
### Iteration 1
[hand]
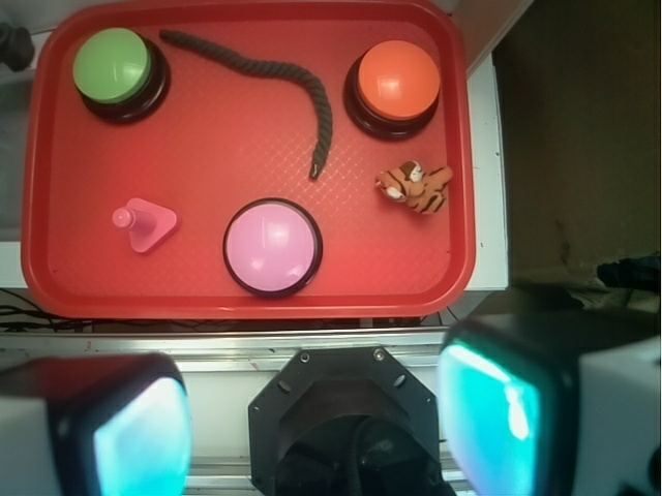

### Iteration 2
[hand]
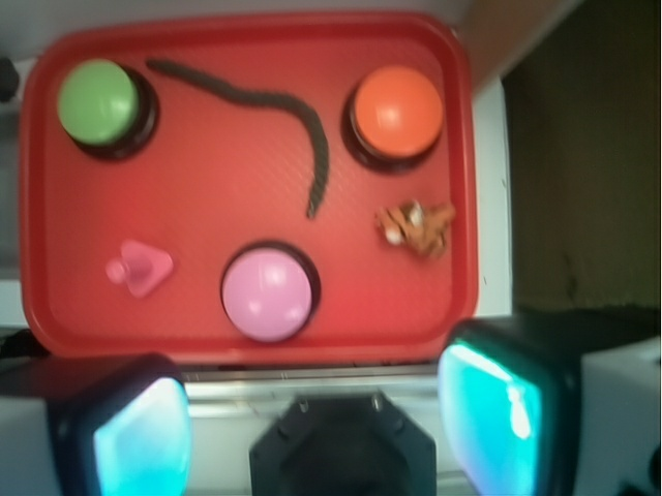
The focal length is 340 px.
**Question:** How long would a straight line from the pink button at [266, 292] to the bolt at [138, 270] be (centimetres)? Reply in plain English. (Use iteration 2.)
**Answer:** 10.8 cm

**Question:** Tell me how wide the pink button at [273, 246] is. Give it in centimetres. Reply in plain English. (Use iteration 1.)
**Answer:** That'd be about 7.8 cm.

